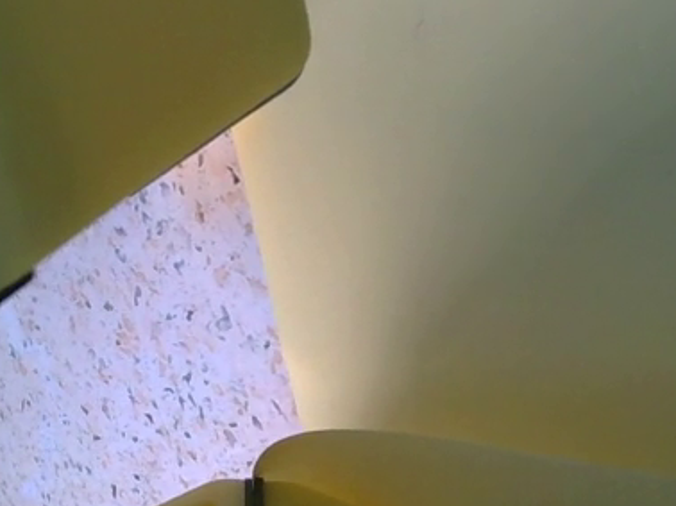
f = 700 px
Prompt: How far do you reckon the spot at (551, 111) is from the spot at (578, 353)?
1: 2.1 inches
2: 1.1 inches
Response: 2

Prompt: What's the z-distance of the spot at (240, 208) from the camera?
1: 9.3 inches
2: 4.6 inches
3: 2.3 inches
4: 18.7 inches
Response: 2

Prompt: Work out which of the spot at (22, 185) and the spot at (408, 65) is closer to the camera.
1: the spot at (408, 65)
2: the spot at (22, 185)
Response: 2

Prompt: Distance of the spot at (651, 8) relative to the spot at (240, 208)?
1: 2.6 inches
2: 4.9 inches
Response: 1

